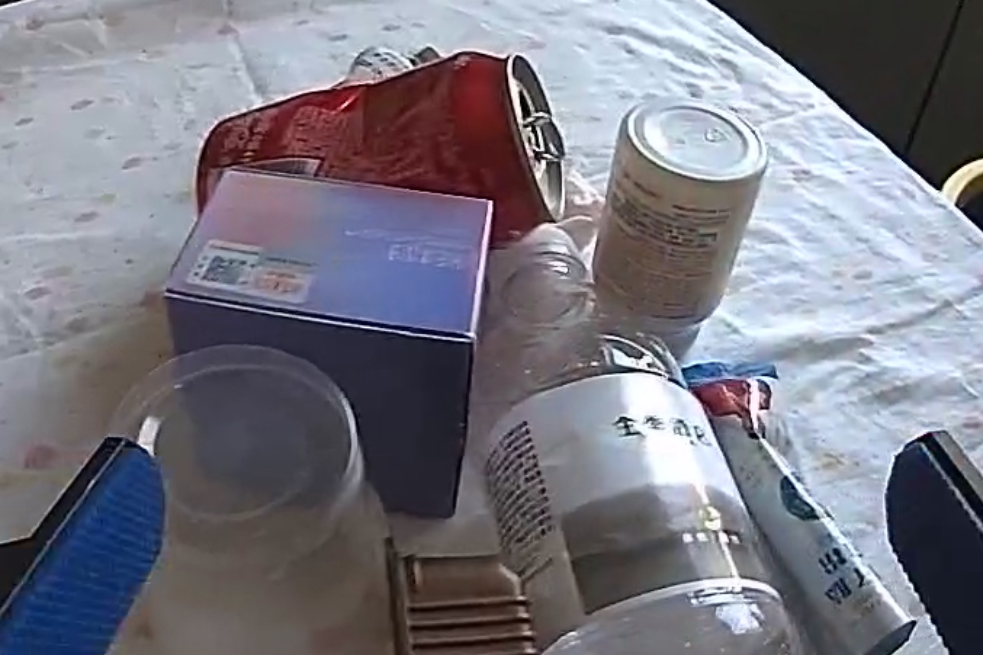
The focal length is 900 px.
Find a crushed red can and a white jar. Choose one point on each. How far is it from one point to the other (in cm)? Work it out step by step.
Crushed red can: at (437, 134), depth ≈ 25.7 cm
White jar: at (684, 206), depth ≈ 25.6 cm
Difference in the image plane ≈ 7.4 cm
Depth difference = 25.7 - 25.6 = 0.1 cm
Distance = sqrt(difference in the image plane^2 + depth difference^2) = sqrt(7.4^2 + 0.1^2) = 7.4 cm
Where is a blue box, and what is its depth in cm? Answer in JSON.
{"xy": [328, 323], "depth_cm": 20.3}
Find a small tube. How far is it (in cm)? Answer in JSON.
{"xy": [829, 556], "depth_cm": 21.6}
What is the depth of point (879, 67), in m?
0.95
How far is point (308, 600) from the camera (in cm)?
16.5
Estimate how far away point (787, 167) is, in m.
0.40
